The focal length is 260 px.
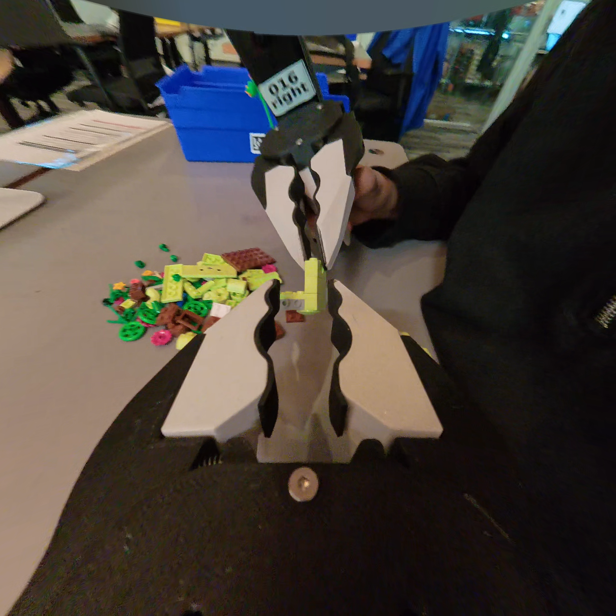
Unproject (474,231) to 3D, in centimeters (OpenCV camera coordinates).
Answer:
(14.1, -6.5, 21.9)

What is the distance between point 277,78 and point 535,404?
28.1 centimetres

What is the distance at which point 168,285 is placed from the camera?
23.6 centimetres

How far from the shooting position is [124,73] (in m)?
2.083

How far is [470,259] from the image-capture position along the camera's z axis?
0.216m

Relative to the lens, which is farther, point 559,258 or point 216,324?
point 559,258

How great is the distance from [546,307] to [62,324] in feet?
1.176

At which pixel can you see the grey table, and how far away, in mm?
[83, 366], 191 mm

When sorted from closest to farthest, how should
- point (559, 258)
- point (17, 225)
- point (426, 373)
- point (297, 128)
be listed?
point (426, 373) → point (559, 258) → point (297, 128) → point (17, 225)

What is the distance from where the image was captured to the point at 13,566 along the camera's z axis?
0.405 ft

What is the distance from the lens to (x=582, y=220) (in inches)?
5.72

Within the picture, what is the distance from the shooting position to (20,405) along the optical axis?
17.1 centimetres

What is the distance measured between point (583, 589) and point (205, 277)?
11.55 inches

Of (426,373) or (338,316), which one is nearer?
(426,373)

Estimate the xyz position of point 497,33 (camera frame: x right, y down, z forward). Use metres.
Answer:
(2.645, -3.838, 3.614)

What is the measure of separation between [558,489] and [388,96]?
237.4 centimetres

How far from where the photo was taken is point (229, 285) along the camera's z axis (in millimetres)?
233

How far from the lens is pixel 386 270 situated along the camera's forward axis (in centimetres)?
29.0
